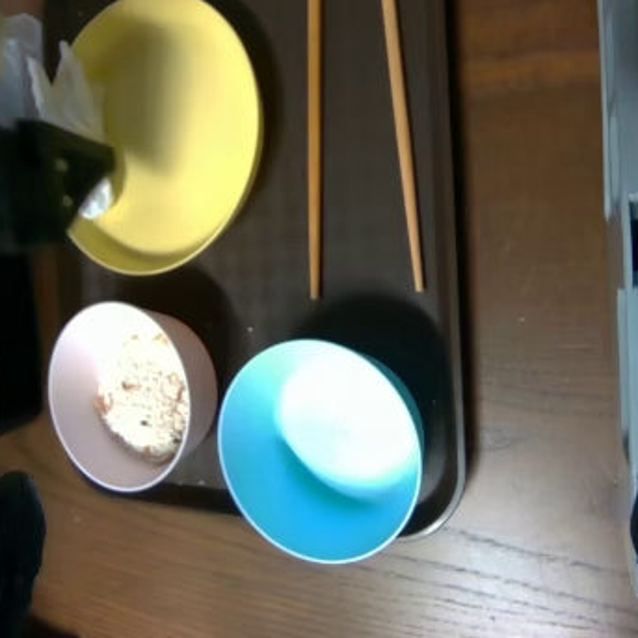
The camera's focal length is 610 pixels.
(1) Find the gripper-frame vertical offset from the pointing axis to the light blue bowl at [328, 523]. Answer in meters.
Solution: Down: 0.189 meters
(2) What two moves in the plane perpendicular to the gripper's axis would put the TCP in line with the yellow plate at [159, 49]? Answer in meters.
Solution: Left: 0.114 meters; up: 0.057 meters
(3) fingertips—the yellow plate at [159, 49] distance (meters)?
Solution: Approx. 0.385 meters
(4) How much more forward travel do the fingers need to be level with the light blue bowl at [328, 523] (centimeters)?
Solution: Approx. 19.0 centimeters
